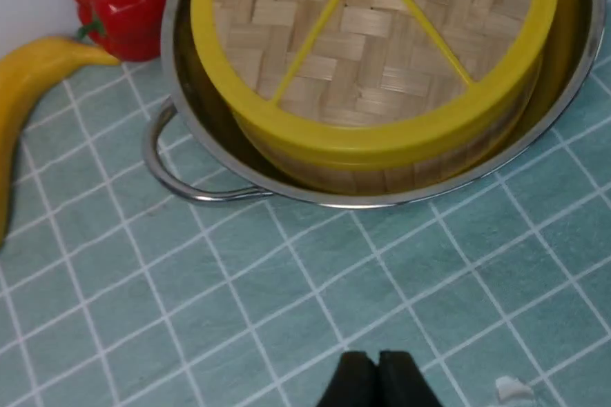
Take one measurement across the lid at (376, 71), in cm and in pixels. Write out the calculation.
True span ≈ 18.0 cm
Endpoints: (207, 71), (526, 71)
Span in pixels = 526 - 207 = 319 px
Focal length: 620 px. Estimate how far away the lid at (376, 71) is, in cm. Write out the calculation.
Distance = focal length · true span / span in pixels = 620 · 18.0 / 319 = 35.0 cm
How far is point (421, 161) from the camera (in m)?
0.35
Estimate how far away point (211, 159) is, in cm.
44.9
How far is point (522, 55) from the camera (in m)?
0.33
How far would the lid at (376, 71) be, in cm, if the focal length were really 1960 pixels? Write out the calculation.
Distance = focal length · true span / span in pixels = 1960 · 18.0 / 319 = 110.6 cm
